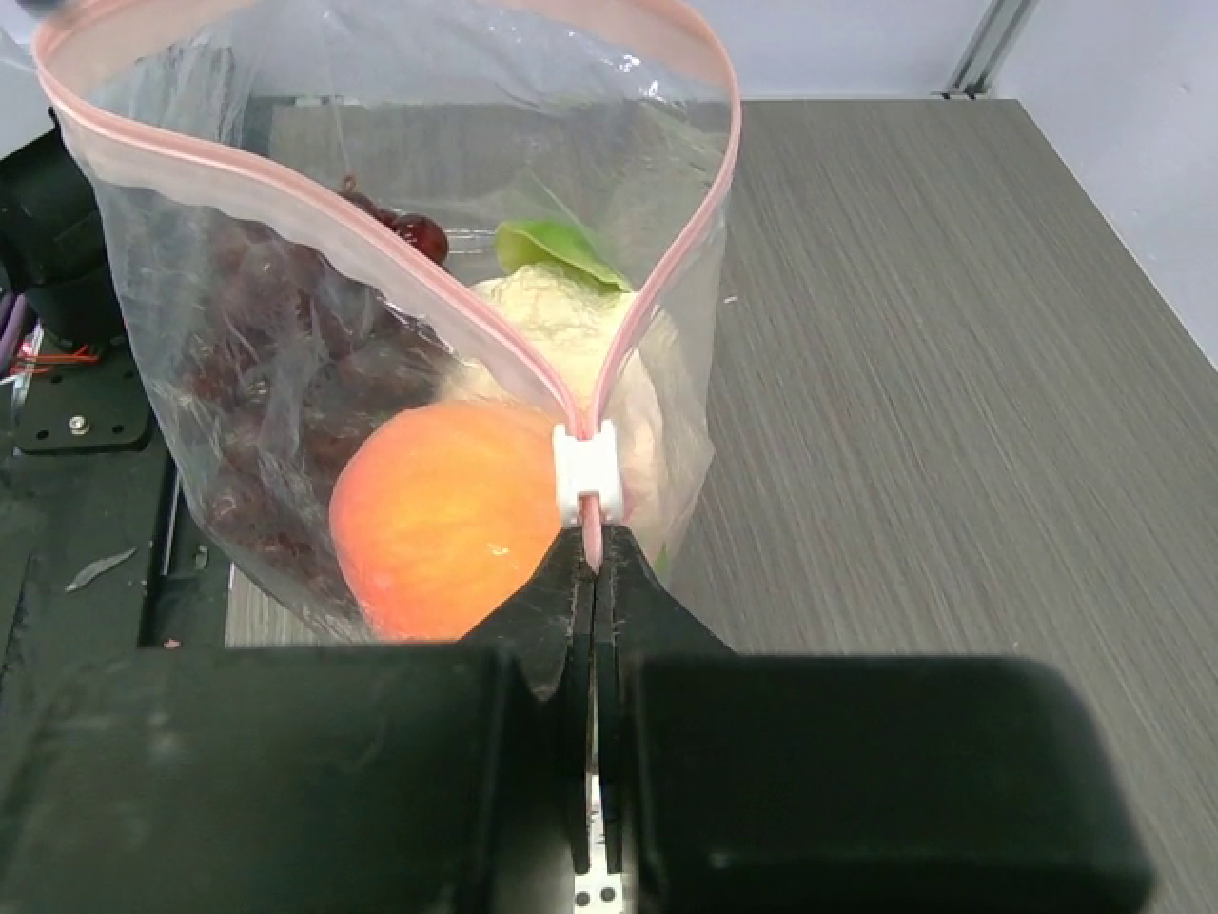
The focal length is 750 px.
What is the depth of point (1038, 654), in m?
0.429
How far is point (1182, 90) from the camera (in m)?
0.578
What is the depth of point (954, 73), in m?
0.783
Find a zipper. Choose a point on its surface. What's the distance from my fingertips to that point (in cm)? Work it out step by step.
Where the fingertips would meet: at (597, 546), depth ≈ 14.9 cm
Zipper: at (587, 467), depth ≈ 12.7 cm
Forward = object depth - fingertip depth = 12.7 - 14.9 = -2.2 cm
Right of the fingertips ≈ -0.1 cm
Down from the fingertips ≈ -1.6 cm
Straight-line distance = sqrt(forward^2 + right^2 + down^2) = sqrt((-2.2)^2 + (-0.1)^2 + (-1.6)^2) = 2.7 cm
